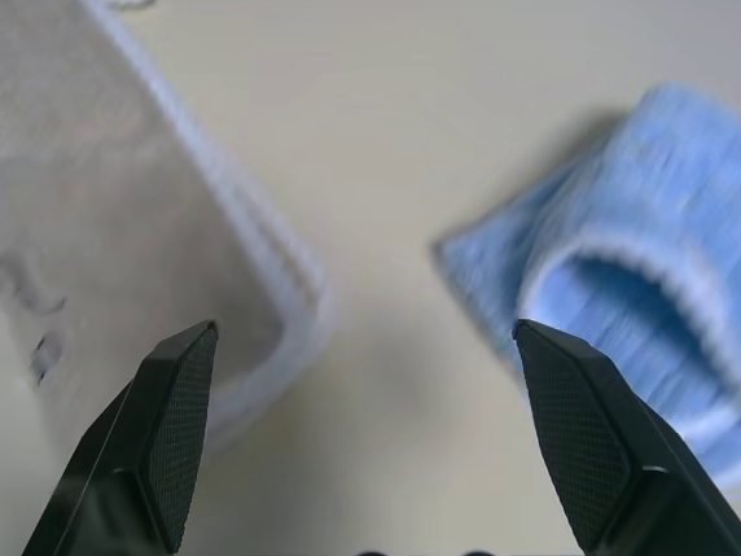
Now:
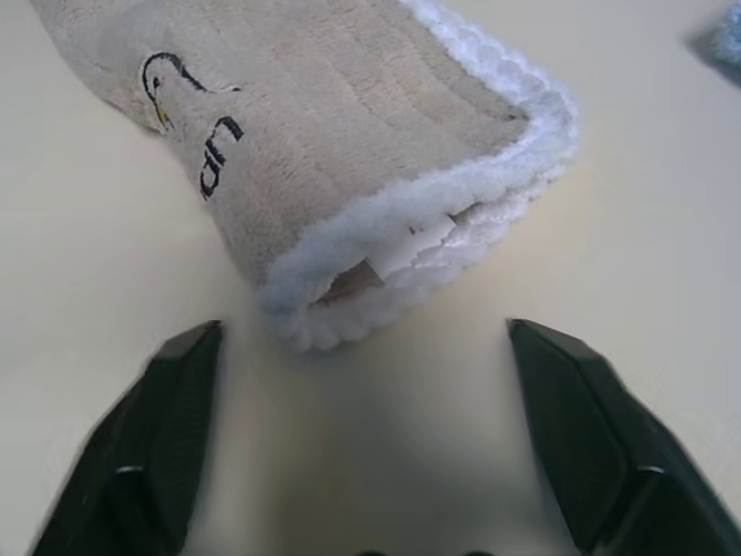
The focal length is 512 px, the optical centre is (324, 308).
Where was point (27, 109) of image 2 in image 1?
out of view
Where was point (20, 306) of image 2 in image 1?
out of view
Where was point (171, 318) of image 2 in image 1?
[19, 450]
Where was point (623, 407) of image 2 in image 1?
on the gripper
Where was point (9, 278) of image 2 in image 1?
out of view
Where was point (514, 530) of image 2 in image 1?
out of view
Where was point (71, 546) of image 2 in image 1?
on the gripper
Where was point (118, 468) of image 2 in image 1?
on the gripper
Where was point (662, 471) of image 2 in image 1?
on the gripper
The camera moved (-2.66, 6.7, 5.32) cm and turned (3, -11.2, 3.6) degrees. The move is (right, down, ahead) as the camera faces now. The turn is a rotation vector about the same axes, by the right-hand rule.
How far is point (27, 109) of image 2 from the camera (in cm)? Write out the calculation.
In image 1: out of view, so can't triangulate
Depth by eye ≈ 19.9 cm
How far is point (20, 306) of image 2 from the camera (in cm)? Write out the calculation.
In image 1: out of view, so can't triangulate
Depth by eye ≈ 16.3 cm
